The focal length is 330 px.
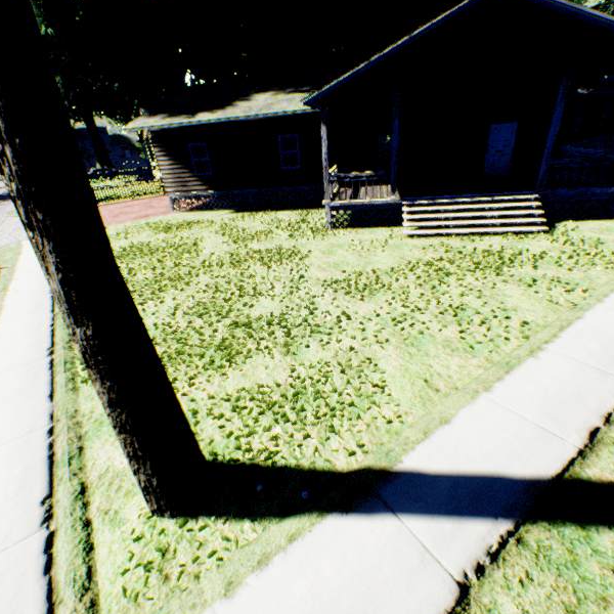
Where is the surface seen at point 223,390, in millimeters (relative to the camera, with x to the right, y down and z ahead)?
(-1355, 1360, 5282)

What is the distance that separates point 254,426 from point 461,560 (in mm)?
2723

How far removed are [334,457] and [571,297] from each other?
6490mm

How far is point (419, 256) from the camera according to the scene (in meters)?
9.99

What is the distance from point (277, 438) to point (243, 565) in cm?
149

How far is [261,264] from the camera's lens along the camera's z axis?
1040 centimetres

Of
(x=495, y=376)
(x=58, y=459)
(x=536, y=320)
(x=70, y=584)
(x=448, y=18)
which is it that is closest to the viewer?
(x=70, y=584)

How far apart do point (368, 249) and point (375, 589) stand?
9.25 m

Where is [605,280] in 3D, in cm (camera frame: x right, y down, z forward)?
(688, -59, 761)

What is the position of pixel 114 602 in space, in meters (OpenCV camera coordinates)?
(-1.73, 2.65, 2.87)

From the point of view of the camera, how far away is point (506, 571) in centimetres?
278

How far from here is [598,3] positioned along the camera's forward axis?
47.1 meters

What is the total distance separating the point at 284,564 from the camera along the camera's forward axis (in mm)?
2951

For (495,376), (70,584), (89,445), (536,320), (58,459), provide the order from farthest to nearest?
(536,320) > (495,376) > (89,445) > (58,459) > (70,584)

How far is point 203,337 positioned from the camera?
6.81 meters

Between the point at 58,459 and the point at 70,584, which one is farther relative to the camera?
the point at 58,459

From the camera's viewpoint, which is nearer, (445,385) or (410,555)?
(410,555)

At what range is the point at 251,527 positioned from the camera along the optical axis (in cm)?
333

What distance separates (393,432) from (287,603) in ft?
7.29

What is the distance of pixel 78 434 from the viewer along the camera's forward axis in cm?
463

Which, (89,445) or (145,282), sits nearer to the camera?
(89,445)

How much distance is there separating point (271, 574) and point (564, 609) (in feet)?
7.76

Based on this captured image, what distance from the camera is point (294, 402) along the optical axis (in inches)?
192
